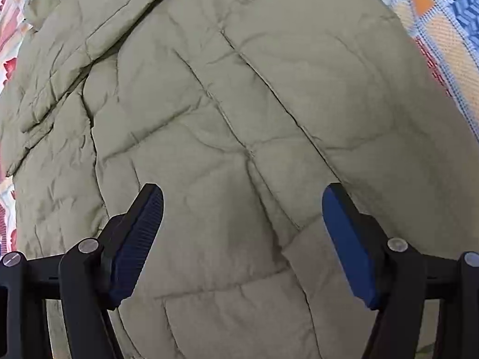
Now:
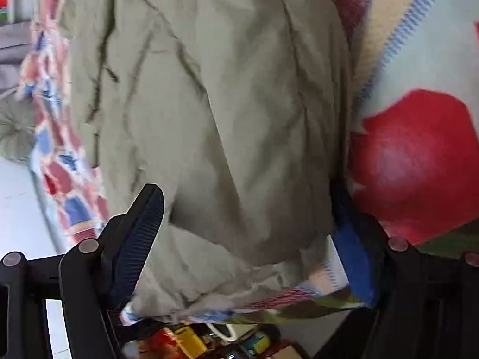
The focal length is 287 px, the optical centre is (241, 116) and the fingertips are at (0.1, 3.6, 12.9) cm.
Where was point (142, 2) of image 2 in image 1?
[182, 63]
